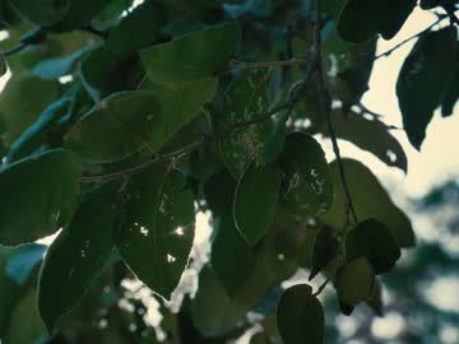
<question>How long is the green leaf near x=137, y=120 in reality? Round it.</question>
<answer>8cm</answer>
<question>how far between the sunlit leaf near x=78, y=255 and the thin twig near x=144, y=164
Round it.</question>
<answer>6cm</answer>
<question>What's the distance from my viewpoint to the green leaf near x=137, y=120? Round it.</question>
<answer>68cm</answer>
